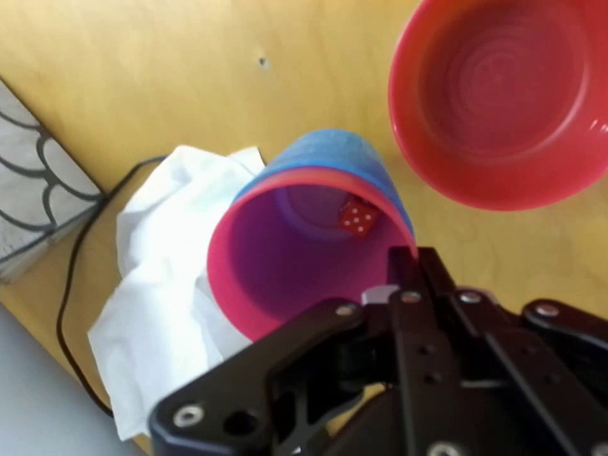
<question>closest to cam between the point at (35, 425) and the point at (382, 183)? Tell me briefly.</question>
<answer>The point at (382, 183), it seems.</answer>
<question>Is the point at (429, 102) more in the foreground than the point at (280, 178)? Answer yes or no.</question>
<answer>No.</answer>
<question>How much distance separates the camera from the point at (335, 232), in inches? Tell me briefly.</question>
<answer>Estimated at 10.2 inches.</answer>
